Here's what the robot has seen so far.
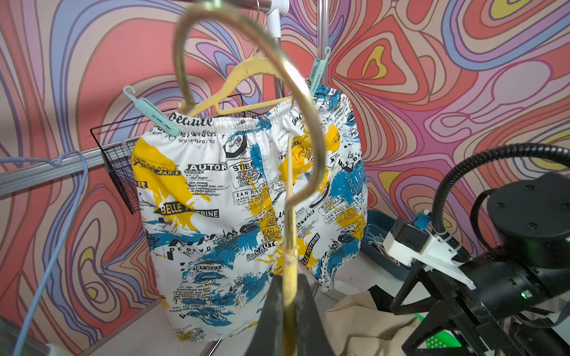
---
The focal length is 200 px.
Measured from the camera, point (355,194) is 499 mm away.
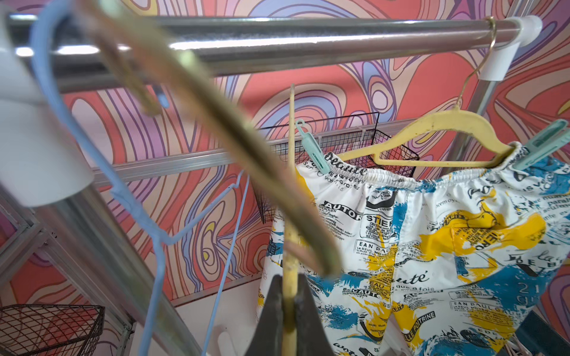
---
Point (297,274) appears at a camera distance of 84 mm.
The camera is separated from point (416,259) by 340 mm.
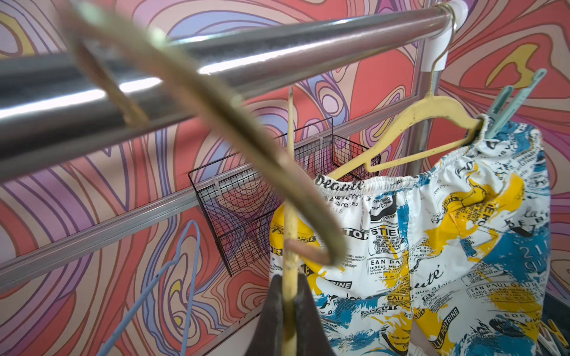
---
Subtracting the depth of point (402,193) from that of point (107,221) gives 114 mm.
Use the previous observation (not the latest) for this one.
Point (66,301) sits 449 mm from the camera.
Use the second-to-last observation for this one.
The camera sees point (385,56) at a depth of 128 mm.
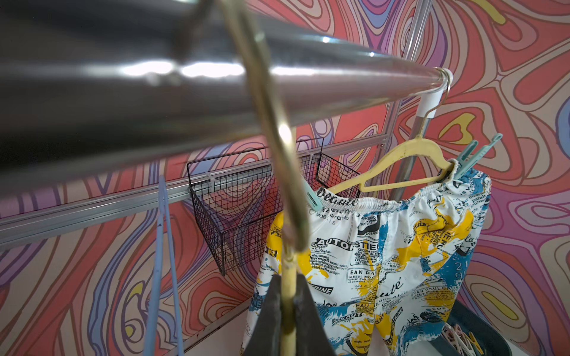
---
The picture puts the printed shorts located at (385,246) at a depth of 325 mm.
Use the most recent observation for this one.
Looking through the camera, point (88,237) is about 345 mm away.
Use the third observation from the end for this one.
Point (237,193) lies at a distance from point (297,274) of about 500 mm.
